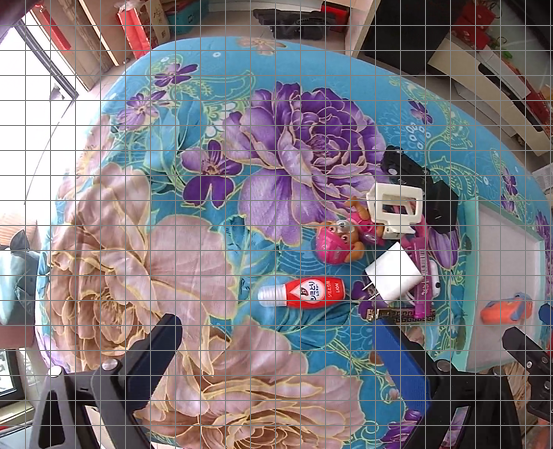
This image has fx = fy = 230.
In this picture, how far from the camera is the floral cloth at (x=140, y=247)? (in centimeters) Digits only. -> 20.1
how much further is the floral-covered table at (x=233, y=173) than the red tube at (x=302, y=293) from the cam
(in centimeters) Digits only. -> 4.2
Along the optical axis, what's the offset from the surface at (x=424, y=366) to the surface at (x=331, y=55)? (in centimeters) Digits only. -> 23.4
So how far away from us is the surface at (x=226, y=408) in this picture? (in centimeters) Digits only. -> 17.0
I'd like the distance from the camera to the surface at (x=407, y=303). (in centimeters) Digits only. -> 19.6
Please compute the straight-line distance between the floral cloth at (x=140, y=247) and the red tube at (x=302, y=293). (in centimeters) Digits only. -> 16.4
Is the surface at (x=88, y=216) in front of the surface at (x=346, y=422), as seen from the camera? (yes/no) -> no
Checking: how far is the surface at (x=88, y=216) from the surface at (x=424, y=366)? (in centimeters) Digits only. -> 30.6
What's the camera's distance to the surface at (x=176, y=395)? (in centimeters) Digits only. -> 17.0
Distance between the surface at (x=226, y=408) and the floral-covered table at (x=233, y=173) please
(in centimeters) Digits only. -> 24.3
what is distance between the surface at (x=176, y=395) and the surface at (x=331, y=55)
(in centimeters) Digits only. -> 50.8
